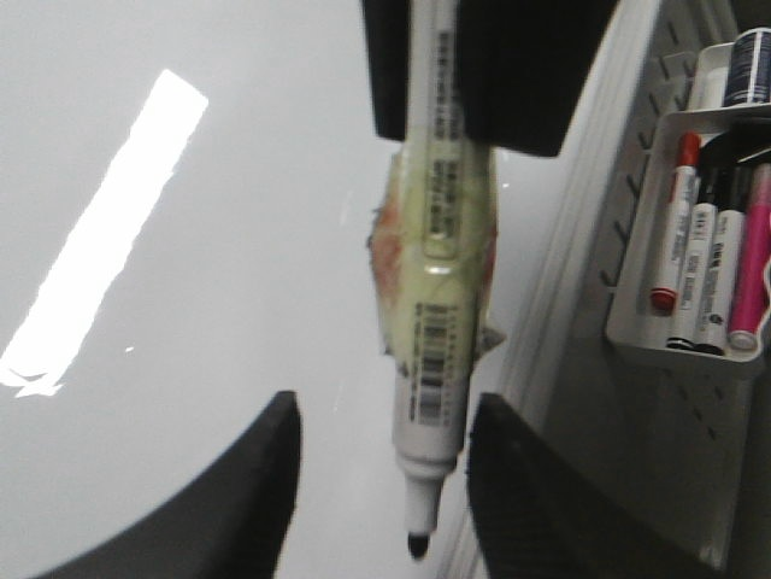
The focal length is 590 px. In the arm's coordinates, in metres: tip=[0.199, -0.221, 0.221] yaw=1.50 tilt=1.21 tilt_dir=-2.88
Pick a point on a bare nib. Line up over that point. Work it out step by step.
Bare nib: pixel (418, 543)
Going straight down, the gripper lands at: (389, 437)
Gap right in the picture ≈ -0.009 m (as if seen from straight overhead; perspective puts the point's pixel right of the landing spot)
Gap up in the picture ≈ -0.013 m
Picture right, in the arm's axes = (cos(yaw), sin(yaw)) = (cos(1.50), sin(1.50)) = (0.071, 0.997)
Picture up, in the arm's axes = (-sin(yaw), cos(yaw)) = (-0.997, 0.071)
Move = gap right * picture right + gap up * picture up = -0.009 * (0.071, 0.997) + (-0.013) * (-0.997, 0.071) = (0.012, -0.010) m
Target = tip + move = (0.199, -0.221) + (0.012, -0.010) = (0.211, -0.231) m
Distance to move = sqrt(0.012^2 + (-0.010)^2) = 0.016 m
Lined up to begin with (within 0.02 m)? 0.016 < 0.02, so yes
